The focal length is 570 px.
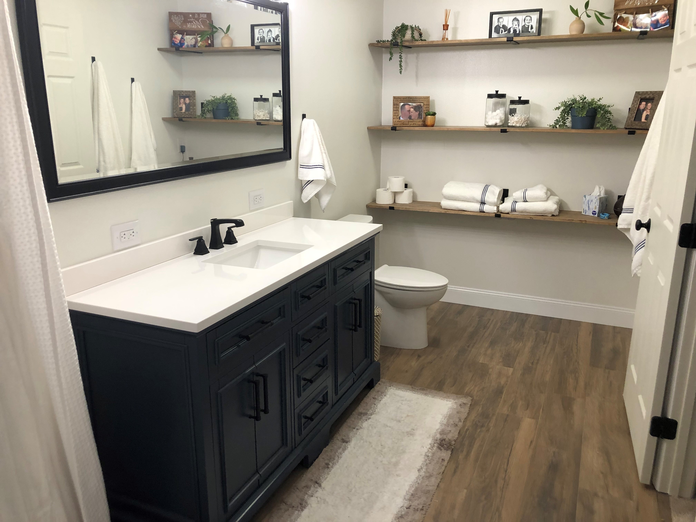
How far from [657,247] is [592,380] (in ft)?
3.39

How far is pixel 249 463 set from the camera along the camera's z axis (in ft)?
6.28

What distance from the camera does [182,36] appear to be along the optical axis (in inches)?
85.2

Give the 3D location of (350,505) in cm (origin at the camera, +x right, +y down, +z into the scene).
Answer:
(1, 89, 210)

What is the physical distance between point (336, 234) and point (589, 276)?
2.07 metres

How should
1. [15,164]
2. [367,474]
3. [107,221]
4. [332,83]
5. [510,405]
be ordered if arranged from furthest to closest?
[332,83]
[510,405]
[367,474]
[107,221]
[15,164]

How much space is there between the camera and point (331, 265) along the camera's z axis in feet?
7.62

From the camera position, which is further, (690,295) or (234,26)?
(234,26)

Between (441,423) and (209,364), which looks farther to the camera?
(441,423)

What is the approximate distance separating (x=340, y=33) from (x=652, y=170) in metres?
1.88

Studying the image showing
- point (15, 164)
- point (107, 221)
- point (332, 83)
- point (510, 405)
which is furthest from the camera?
point (332, 83)

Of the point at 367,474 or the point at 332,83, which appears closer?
the point at 367,474

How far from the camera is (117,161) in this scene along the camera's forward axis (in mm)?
1918

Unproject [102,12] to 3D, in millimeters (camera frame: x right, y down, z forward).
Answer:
(-764, -773, 1787)

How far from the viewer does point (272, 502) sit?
2115mm

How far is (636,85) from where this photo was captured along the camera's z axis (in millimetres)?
3410

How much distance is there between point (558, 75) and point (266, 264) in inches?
91.3

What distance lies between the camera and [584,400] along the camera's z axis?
9.34 feet

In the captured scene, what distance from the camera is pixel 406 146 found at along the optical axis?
4.14 metres

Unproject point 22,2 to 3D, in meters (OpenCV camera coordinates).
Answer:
(-0.88, -0.70, 1.55)

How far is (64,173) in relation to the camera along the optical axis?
1.73 m

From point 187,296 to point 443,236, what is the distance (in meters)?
2.73

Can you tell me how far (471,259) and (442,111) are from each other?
3.51 ft
